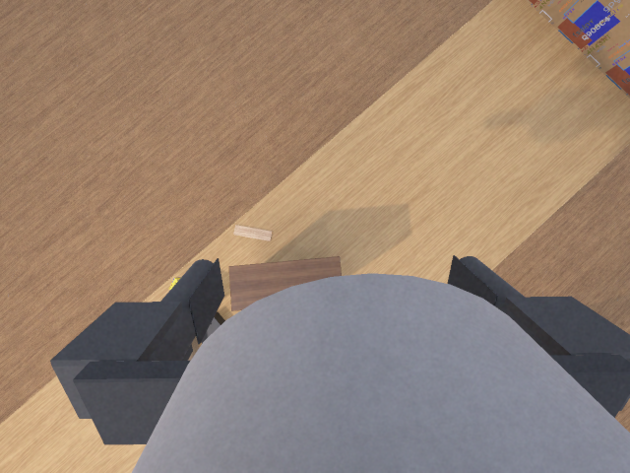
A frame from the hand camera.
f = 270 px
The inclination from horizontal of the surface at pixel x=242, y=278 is 0°.
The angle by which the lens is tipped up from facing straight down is 5°.
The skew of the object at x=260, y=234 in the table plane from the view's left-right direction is 10°.
